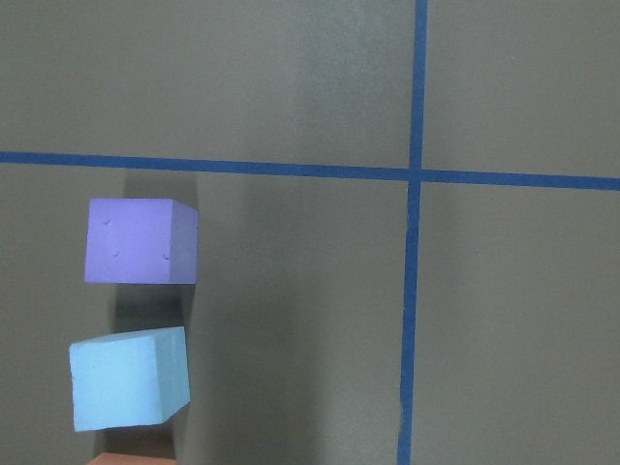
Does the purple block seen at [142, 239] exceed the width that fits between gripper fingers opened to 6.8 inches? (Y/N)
N
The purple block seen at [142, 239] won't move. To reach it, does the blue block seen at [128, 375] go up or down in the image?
Up
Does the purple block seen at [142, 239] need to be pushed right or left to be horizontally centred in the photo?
Right
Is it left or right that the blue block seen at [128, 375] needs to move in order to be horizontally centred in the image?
Right
